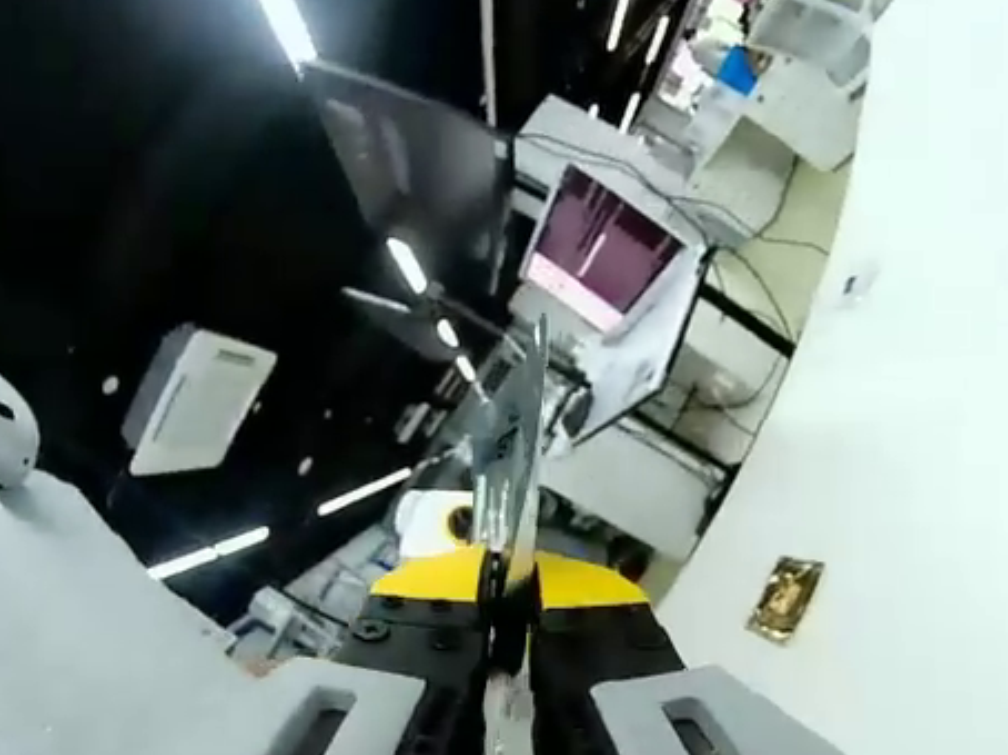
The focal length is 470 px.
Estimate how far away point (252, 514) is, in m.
4.021
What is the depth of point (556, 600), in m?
0.081
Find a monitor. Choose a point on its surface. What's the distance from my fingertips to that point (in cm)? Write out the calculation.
Where the fingertips would meet: pixel (542, 529), depth ≈ 12.8 cm
Monitor: pixel (598, 252), depth ≈ 76.2 cm
Ahead = object depth - fingertip depth = 76.2 - 12.8 = 63.4 cm
Right of the fingertips ≈ 14.7 cm
Down from the fingertips ≈ -19.7 cm
Total distance = sqrt(ahead^2 + right^2 + down^2) = sqrt(63.4^2 + 14.7^2 + (-19.7)^2) = 68.0 cm
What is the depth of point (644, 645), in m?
0.066
